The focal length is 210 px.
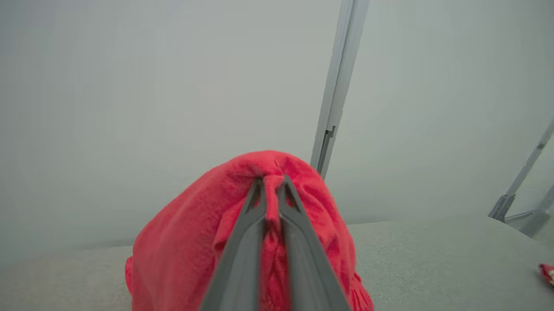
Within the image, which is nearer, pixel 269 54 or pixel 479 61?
pixel 269 54

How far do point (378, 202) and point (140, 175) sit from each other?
0.764 m

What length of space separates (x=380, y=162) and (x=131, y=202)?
742 mm

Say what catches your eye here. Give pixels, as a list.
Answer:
- garment [199,236]

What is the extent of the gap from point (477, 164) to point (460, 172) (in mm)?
82

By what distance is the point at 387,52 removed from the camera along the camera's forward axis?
543 mm

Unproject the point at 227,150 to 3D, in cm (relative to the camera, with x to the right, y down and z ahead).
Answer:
(-12.5, -3.7, 54.8)

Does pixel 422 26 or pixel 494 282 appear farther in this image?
pixel 422 26

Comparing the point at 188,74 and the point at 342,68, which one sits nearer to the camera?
the point at 188,74

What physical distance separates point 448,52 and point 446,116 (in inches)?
8.01

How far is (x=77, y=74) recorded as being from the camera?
391 mm

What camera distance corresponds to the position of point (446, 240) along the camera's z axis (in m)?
0.445

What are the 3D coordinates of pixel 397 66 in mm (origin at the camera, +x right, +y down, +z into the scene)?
(328, -270, 567)

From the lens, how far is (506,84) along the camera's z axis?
676 millimetres

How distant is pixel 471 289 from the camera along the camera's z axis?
327 millimetres

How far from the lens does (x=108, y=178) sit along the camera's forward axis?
0.494 m

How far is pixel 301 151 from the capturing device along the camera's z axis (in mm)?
611

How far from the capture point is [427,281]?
32.8 centimetres
